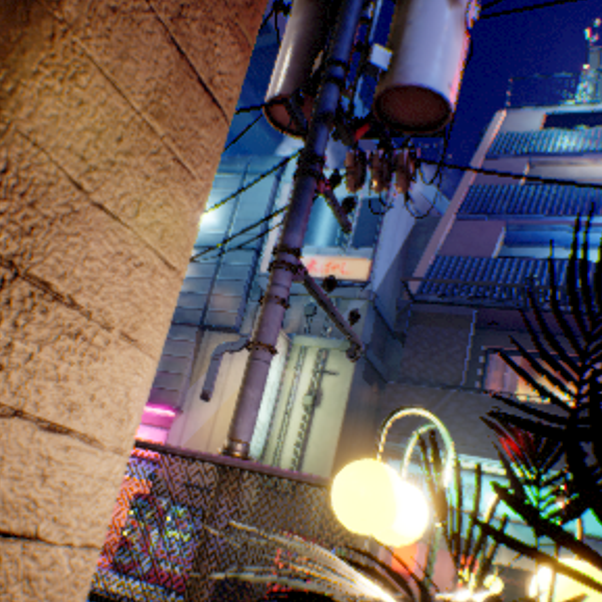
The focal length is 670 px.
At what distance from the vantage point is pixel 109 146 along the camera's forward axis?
7.91ft

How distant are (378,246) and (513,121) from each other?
7.15m

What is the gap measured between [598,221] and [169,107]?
15.2 m

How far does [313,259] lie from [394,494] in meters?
16.5

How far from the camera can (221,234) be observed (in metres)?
20.2

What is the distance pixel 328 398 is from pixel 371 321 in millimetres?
2580

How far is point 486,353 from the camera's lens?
14.9m

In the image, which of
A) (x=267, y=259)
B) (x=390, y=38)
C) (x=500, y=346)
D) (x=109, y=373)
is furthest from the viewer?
(x=267, y=259)

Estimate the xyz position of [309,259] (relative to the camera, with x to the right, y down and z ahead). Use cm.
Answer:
(16, -111, 1893)

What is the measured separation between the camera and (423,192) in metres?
46.4

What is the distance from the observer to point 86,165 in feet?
7.58

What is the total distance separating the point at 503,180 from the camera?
18.7 metres

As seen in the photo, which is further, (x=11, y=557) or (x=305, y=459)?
(x=305, y=459)

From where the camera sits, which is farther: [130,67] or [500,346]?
[500,346]

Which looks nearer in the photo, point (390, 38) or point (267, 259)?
point (390, 38)

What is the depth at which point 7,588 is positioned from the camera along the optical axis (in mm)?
2078

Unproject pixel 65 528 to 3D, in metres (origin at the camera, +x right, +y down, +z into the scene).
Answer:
(-0.86, 0.83, 2.31)

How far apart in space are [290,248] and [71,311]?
3667 millimetres

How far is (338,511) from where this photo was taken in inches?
97.3

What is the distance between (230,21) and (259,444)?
14557mm

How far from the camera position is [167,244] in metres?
2.77

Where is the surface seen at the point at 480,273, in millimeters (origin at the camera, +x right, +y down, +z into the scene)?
(3842, -536, 14879)

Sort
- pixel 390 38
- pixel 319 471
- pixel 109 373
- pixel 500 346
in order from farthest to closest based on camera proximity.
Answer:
pixel 319 471 → pixel 500 346 → pixel 390 38 → pixel 109 373
